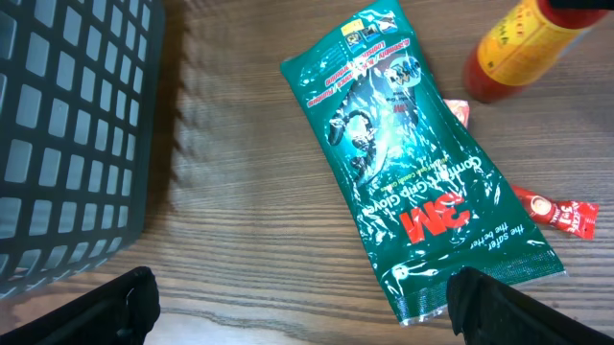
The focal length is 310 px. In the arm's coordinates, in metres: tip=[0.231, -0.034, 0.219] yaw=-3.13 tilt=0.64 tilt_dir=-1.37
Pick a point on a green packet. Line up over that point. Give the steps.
Green packet: pixel (442, 219)
Where the gripper would land: (338, 244)
Error right in the picture ≈ 0.093 m
Error up in the picture ≈ 0.025 m
Picture right, in the arm's axes = (cos(yaw), sin(yaw)) = (cos(-3.13), sin(-3.13)) = (-1.000, -0.012)
Picture up, in the arm's axes = (-sin(yaw), cos(yaw)) = (0.012, -1.000)
Move = error right × picture right + error up × picture up = 0.093 × (-1.000, -0.012) + 0.025 × (0.012, -1.000) = (-0.093, -0.026) m
Goal = tip + move = (0.231, -0.034) + (-0.093, -0.026) = (0.138, -0.060) m
Length of the move = √((-0.093)² + (-0.026)²) = 0.097 m
Lined up already (within 0.02 m)? 0.097 ≥ 0.02, so no
